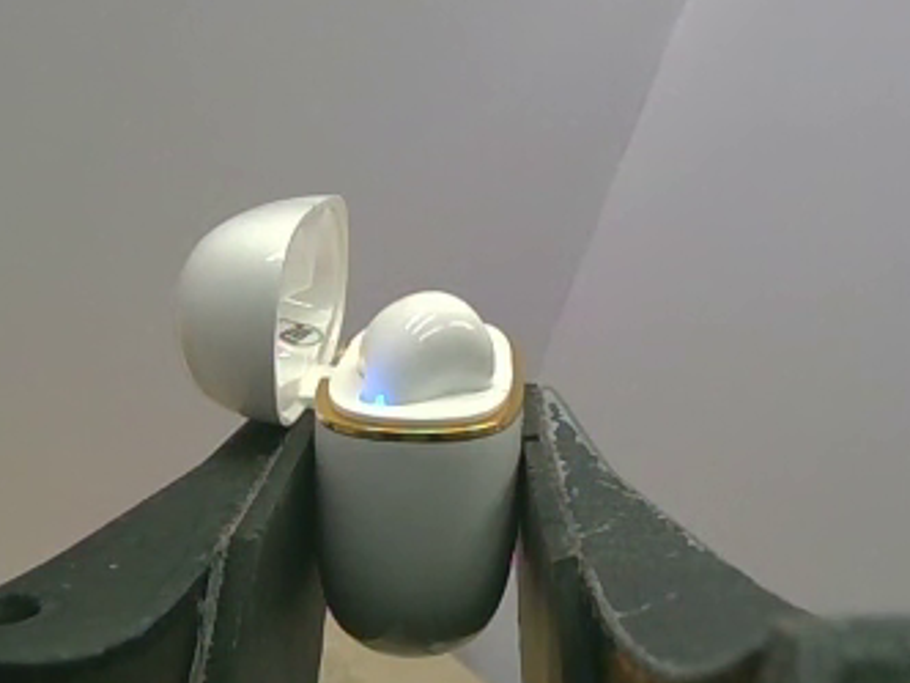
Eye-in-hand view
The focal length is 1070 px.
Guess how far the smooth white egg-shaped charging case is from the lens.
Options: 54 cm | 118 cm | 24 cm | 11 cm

11 cm

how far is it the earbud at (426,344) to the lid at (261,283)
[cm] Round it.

2 cm.

